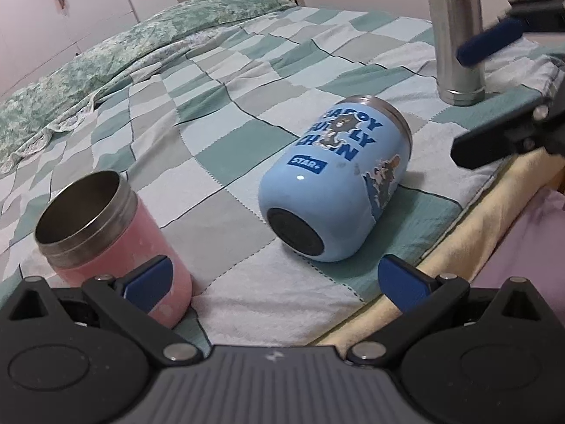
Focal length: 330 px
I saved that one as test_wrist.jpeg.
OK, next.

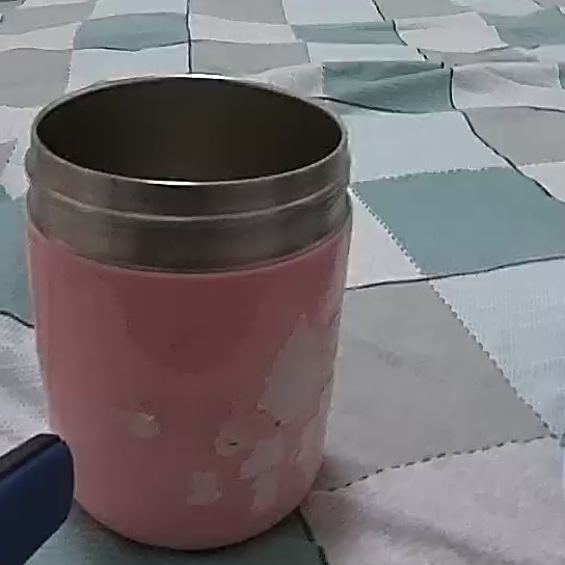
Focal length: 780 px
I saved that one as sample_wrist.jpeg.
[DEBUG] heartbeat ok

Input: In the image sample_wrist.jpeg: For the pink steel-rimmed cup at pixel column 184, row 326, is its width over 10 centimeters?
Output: no
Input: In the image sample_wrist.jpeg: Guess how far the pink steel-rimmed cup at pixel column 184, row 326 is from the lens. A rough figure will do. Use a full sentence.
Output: The z-distance from the camera to the pink steel-rimmed cup at pixel column 184, row 326 is 16 centimeters.
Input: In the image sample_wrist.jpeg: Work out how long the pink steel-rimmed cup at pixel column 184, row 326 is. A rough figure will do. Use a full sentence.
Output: The physical length of the pink steel-rimmed cup at pixel column 184, row 326 comes to roughly 13 centimeters.
